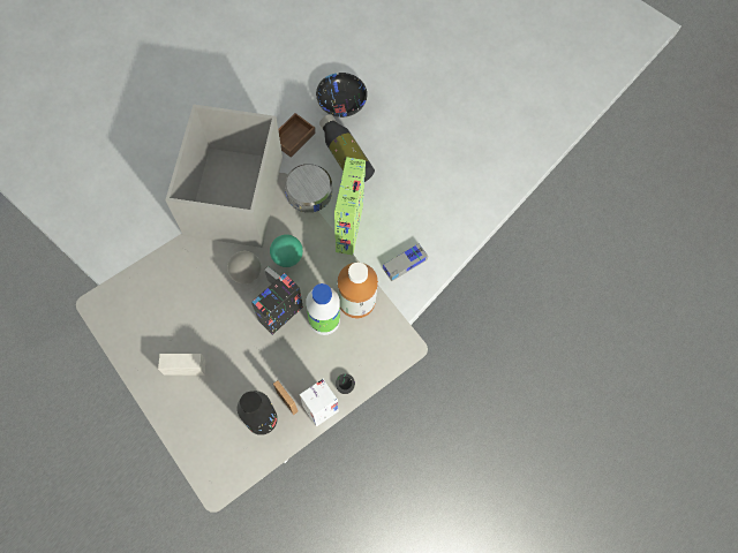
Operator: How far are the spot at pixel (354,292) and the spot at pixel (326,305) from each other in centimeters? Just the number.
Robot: 5.1
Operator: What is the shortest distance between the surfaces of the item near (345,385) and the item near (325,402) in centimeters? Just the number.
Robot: 1.8
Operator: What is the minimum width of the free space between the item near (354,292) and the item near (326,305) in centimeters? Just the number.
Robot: 0.7
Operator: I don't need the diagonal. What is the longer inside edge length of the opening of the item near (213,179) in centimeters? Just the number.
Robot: 17.4
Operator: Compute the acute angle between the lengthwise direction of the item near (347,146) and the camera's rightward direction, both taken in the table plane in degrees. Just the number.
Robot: 60
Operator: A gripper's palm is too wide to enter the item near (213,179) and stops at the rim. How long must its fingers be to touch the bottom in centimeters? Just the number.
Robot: 12.9
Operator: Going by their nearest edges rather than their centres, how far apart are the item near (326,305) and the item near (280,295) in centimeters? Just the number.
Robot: 1.7
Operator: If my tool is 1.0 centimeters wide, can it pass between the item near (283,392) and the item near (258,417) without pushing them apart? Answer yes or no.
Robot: Yes
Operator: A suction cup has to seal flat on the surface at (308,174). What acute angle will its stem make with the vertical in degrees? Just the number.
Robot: 0
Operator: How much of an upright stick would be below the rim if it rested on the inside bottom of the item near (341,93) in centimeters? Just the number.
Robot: 2.4
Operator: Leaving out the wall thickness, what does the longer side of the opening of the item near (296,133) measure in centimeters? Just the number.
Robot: 6.4
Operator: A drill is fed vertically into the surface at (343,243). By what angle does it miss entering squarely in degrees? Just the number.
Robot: 90
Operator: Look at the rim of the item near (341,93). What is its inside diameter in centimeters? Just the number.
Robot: 9.0
